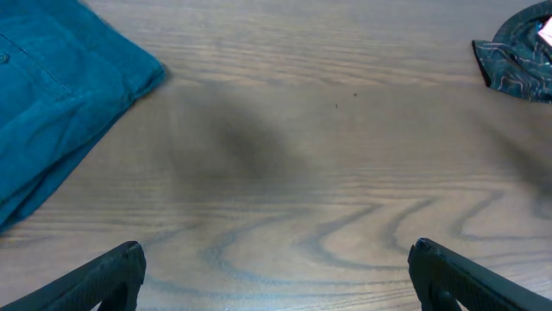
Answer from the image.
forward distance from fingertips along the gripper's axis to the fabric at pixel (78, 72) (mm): 224
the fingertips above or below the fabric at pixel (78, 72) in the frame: below
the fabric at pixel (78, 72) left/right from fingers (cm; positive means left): 21
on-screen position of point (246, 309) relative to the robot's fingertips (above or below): below
